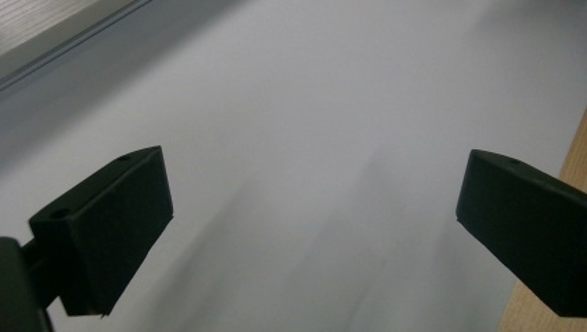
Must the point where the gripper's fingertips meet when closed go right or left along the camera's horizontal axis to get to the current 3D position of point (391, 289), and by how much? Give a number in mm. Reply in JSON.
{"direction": "right", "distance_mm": 26}

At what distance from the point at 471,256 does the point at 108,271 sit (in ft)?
0.408

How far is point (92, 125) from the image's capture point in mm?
142

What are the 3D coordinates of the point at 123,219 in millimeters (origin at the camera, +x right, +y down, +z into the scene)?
(-40, 13, 71)

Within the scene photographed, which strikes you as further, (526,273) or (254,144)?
(254,144)

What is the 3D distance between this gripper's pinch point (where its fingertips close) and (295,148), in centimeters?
3.2

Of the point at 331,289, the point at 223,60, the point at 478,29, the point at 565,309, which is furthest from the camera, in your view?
the point at 478,29

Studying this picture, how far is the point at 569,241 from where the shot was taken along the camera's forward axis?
0.202 feet

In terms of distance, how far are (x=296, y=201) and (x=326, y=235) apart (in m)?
0.019

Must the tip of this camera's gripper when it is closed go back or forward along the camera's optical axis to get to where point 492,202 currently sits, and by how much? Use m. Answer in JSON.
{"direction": "back", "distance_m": 0.034}

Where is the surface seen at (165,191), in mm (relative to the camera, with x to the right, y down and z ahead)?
(-38, 8, 90)

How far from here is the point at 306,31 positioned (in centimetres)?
17.9

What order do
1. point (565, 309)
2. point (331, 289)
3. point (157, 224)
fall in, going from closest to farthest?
point (565, 309)
point (157, 224)
point (331, 289)

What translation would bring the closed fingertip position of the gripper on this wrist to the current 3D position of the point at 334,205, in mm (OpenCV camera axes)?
(7, 10, 14)

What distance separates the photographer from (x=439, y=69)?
0.168m

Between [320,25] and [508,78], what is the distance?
112 mm

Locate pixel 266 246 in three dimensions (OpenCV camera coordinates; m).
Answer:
(-0.010, 0.032, 0.117)

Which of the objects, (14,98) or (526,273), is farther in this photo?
(14,98)

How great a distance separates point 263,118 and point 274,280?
75 mm

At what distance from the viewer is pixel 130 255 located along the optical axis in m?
0.074

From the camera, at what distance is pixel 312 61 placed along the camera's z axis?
0.547 ft

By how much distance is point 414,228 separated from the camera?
123 mm

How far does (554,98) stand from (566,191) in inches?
5.43

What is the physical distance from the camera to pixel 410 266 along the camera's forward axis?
0.115m

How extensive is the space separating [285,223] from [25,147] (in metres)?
0.123

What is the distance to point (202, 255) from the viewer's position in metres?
0.114

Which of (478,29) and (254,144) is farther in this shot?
(478,29)
